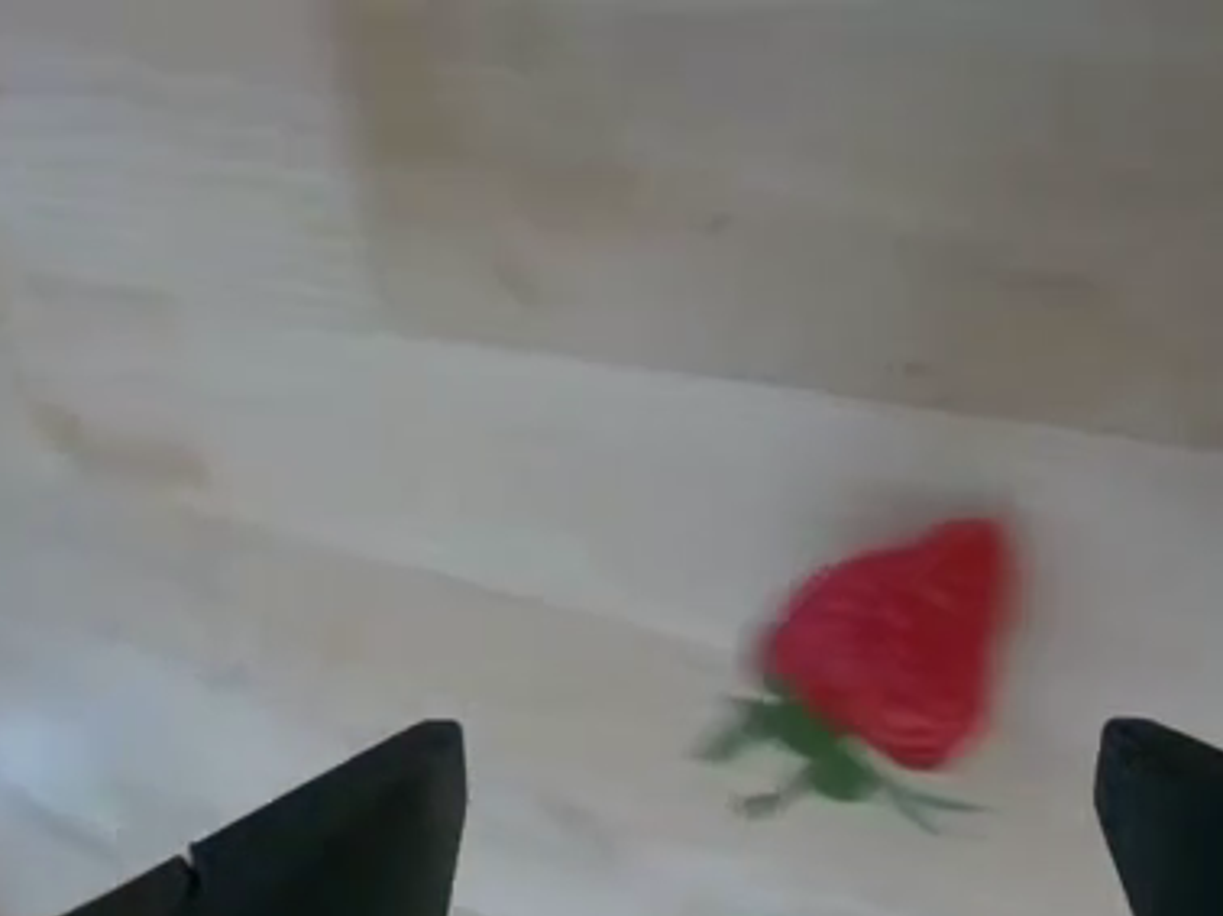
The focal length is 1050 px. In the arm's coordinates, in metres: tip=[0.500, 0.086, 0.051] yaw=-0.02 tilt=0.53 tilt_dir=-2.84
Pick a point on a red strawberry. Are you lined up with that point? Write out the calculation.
Red strawberry: pixel (884, 642)
Spot straight below the gripper: (901, 629)
Offset right in the picture: about -0.002 m
Offset up in the picture: about -0.002 m
Picture right, in the arm's axes = (cos(yaw), sin(yaw)) = (cos(-0.02), sin(-0.02)) = (1.000, -0.020)
Picture up, in the arm's axes = (-sin(yaw), cos(yaw)) = (0.020, 1.000)
Move = offset right * picture right + offset up * picture up = -0.002 * (1.000, -0.020) + (-0.002) * (0.020, 1.000) = (-0.002, -0.002) m
Goal = tip + move = (0.500, 0.086) + (-0.002, -0.002) = (0.498, 0.084) m
Distance to move = sqrt((-0.002)^2 + (-0.002)^2) = 0.003 m
Lined up (within 0.02 m)? 0.003 < 0.02, so yes
